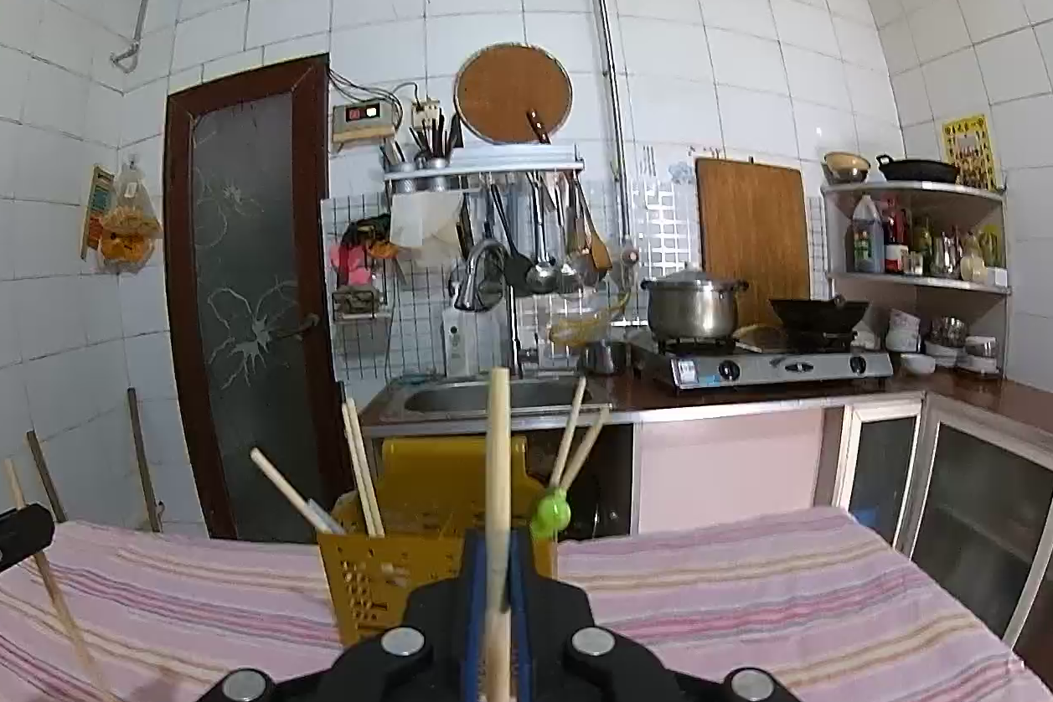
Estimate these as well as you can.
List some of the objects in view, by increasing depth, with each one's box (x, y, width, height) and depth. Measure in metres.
green plastic toy: [529, 488, 42, 51]; 0.282 m
yellow plastic basket: [317, 436, 238, 210]; 0.375 m
gas stove: [629, 333, 264, 59]; 1.123 m
black wok: [770, 297, 99, 38]; 1.172 m
silver cooking pot: [642, 268, 107, 73]; 1.190 m
metal sink: [400, 377, 191, 39]; 1.288 m
round wooden board: [454, 44, 118, 99]; 1.409 m
metal ladle: [524, 178, 34, 117]; 1.421 m
metal ladle: [549, 190, 36, 104]; 1.487 m
brown framed glass door: [164, 57, 182, 484]; 1.489 m
wooden cutting board: [695, 158, 116, 168]; 1.506 m

